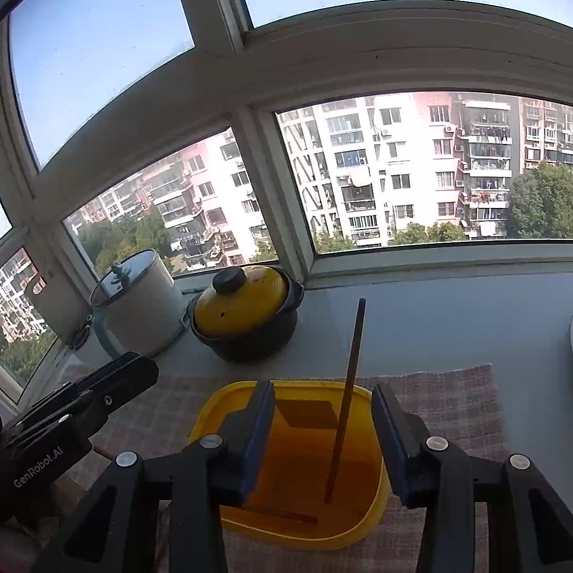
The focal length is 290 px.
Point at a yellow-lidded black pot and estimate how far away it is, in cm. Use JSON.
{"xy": [247, 314], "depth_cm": 37.9}
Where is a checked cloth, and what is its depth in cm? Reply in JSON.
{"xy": [440, 399], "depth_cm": 31.3}
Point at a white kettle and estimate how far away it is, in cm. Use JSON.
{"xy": [139, 305], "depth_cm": 43.7}
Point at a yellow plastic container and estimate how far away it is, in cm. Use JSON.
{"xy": [228, 403], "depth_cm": 22.3}
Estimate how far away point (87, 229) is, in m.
0.582
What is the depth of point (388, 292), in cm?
48.1
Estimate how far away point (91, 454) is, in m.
0.343
